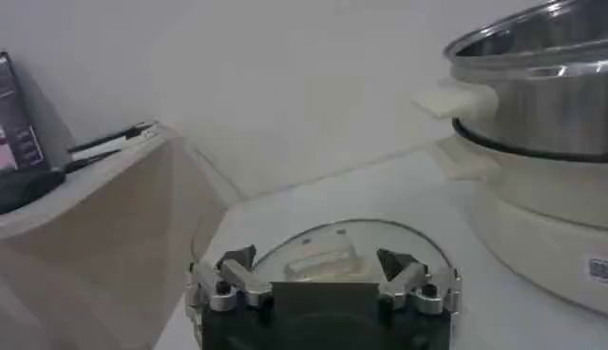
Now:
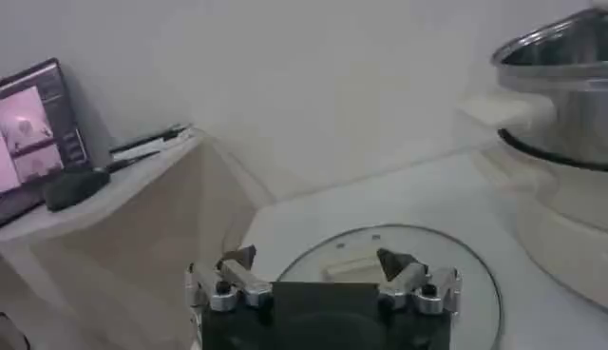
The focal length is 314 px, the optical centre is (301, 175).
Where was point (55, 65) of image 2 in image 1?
[5, 59]
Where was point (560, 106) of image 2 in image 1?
[502, 96]
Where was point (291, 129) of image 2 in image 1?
[259, 126]
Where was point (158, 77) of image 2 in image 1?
[119, 73]
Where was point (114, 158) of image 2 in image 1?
[73, 157]
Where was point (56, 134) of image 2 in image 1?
[8, 133]
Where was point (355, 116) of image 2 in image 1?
[323, 112]
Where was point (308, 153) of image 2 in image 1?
[277, 150]
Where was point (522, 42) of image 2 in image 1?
[474, 36]
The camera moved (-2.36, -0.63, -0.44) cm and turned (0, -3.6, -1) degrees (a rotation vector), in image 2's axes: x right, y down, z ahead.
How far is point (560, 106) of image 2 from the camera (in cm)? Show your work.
Same point in image 1: (502, 96)
Lens distortion: small
Corrected for the turn = (502, 96) rotated by (0, 3.6, 1) degrees = (532, 96)
Parallax in x = 532 - 560 = -28 px
Pixels from centre = 532 - 301 = 231 px
Depth = (focal length * move right - pixels from centre * move ahead) / parallax = (314 * (-2.36) - 231 * (-0.44)) / (-28) = (-741.04 - (-101.64)) / (-28) = -639.4 / (-28) = 22.8 cm
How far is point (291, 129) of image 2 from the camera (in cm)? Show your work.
Same point in image 1: (259, 126)
Lens distortion: small
Corrected for the turn = (259, 126) rotated by (0, 3.6, 1) degrees = (280, 126)
Parallax in x = 280 - 291 = -11 px
Pixels from centre = 280 - 301 = -21 px
Depth = (focal length * move right - pixels from centre * move ahead) / parallax = (314 * (-2.36) - (-21) * (-0.44)) / (-11) = (-741.04 - 9.24) / (-11) = -750.28 / (-11) = 68.2 cm
